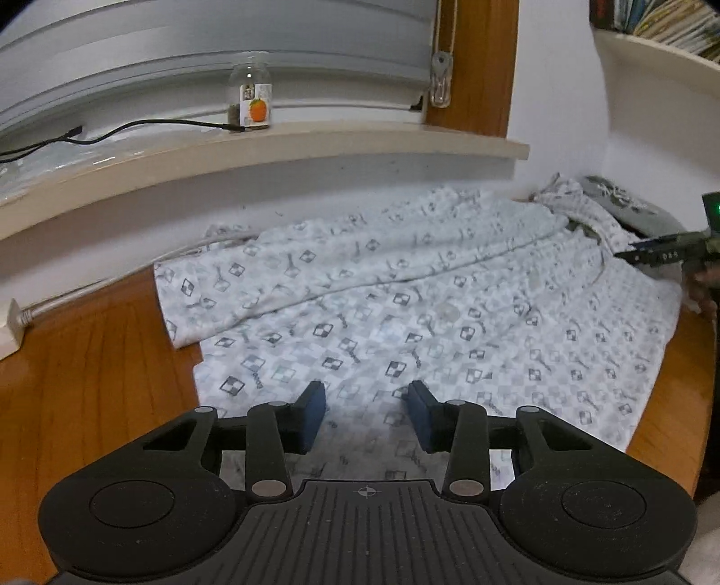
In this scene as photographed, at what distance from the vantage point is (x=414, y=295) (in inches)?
9.71

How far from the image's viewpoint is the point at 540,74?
43.0 cm

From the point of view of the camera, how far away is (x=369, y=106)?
0.43 meters

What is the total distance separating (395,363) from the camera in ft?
0.62

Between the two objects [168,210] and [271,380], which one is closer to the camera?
[271,380]

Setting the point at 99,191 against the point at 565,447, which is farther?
the point at 99,191

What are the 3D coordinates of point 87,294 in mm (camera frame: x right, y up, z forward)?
(-262, 14, 235)

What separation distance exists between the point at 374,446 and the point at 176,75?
386mm

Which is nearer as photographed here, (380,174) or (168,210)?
(168,210)

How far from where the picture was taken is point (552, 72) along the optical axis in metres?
0.44

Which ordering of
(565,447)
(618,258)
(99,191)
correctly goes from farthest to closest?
(618,258) → (99,191) → (565,447)

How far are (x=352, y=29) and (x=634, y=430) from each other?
19.76 inches

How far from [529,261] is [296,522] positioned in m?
0.34

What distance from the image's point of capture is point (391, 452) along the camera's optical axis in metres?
0.14

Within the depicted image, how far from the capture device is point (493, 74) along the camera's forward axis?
14.83 inches

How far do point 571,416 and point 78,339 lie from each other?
344 mm

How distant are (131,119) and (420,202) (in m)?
0.38

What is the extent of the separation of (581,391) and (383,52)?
45.7cm

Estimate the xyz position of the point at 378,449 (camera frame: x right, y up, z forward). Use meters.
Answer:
(0.005, -0.063, 0.144)

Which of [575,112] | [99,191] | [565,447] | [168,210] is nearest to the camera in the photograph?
[565,447]

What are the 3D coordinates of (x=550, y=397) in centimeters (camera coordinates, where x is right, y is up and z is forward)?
(10.7, -5.1, 17.4)

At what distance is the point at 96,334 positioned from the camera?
19.6 cm

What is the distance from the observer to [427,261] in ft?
0.95
